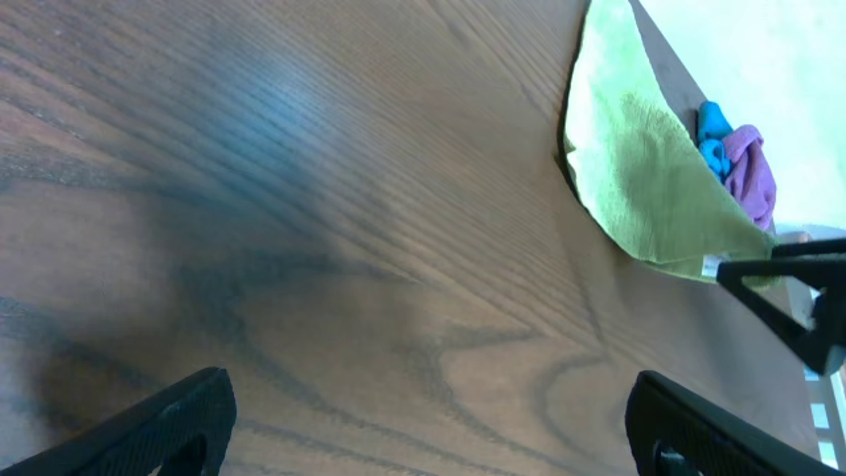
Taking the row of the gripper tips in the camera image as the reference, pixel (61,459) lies below it.
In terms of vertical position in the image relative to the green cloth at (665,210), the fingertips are further down.
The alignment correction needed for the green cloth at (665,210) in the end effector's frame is 21.1 cm to the right and 7.1 cm down.
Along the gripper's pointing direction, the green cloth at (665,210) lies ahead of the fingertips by 27.9 cm.
